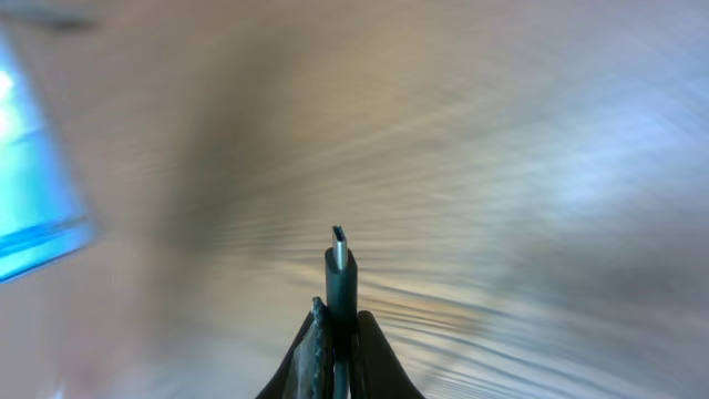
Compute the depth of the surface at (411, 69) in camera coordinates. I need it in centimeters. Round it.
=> 21 centimeters.
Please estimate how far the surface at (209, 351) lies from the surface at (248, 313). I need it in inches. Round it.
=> 3 inches.
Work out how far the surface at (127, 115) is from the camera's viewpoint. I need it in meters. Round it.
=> 0.44 meters.
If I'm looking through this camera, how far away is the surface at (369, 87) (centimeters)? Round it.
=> 23 centimeters.
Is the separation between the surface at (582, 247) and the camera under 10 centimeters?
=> Nope.
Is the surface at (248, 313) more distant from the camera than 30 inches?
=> Nope.
